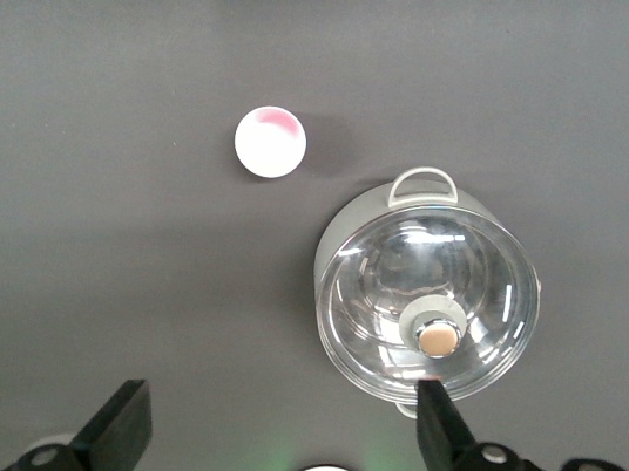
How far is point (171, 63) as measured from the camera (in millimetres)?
543

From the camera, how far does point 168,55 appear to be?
1.773 ft

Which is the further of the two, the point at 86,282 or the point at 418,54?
the point at 86,282

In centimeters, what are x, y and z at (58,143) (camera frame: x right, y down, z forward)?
(-33.0, -11.9, 57.3)

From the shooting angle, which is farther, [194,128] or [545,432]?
[545,432]

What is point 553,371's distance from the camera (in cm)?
67.2

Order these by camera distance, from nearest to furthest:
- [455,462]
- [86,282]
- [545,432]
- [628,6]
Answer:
[455,462], [628,6], [86,282], [545,432]

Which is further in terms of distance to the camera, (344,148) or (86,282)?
(86,282)

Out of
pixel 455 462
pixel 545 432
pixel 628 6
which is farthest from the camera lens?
pixel 545 432

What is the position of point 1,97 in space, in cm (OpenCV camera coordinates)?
(-39.2, -17.3, 55.6)

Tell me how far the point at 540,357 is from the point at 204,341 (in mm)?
490

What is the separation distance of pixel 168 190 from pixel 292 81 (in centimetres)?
21.3

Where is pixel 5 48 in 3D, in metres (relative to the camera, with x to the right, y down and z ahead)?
(-0.375, -0.228, 0.538)

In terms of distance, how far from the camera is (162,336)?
65.9cm

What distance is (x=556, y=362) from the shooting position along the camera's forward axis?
2.187 feet

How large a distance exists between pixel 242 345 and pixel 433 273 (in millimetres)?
291

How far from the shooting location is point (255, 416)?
2.301ft

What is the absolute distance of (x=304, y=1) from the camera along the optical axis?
20.54 inches

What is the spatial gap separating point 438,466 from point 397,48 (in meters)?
0.505

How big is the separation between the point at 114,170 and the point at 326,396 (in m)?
0.445

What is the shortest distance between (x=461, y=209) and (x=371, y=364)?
211 millimetres

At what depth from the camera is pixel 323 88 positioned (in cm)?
55.2

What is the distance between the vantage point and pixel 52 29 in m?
0.531
